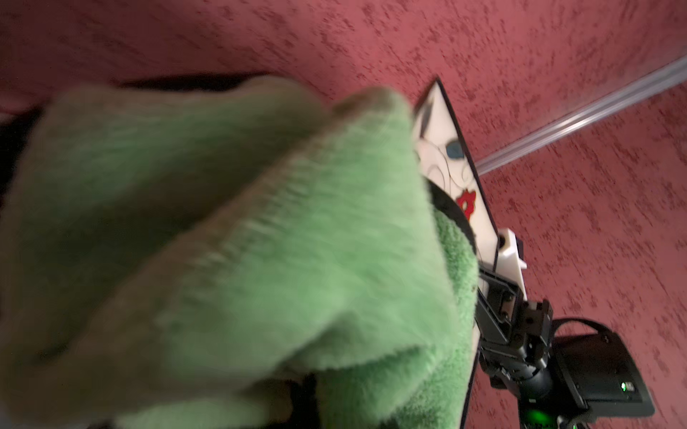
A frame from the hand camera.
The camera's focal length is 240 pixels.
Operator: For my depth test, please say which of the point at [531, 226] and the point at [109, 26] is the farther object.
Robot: point at [531, 226]
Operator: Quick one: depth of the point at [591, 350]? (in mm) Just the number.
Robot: 249
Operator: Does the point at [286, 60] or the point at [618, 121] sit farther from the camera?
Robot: point at [618, 121]
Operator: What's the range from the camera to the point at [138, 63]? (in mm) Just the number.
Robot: 305
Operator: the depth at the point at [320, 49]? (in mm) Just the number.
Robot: 334
